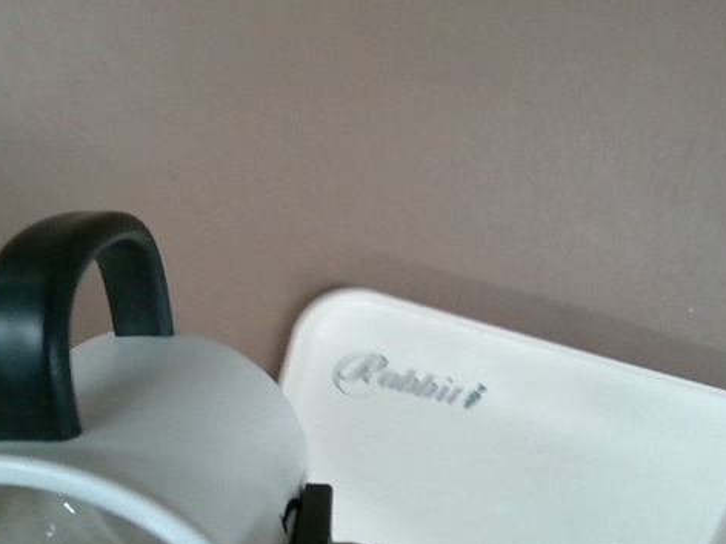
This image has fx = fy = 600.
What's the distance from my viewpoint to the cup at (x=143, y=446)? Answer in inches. Looks like 4.0 inches.
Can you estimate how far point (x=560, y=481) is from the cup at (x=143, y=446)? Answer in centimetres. Looks like 31.1 centimetres.
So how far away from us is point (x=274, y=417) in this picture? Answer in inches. About 5.8 inches from the camera.
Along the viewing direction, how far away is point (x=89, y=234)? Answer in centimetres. 10.8 centimetres from the camera.
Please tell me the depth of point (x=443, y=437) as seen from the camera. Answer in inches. Its depth is about 13.4 inches.
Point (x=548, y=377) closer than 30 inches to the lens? yes
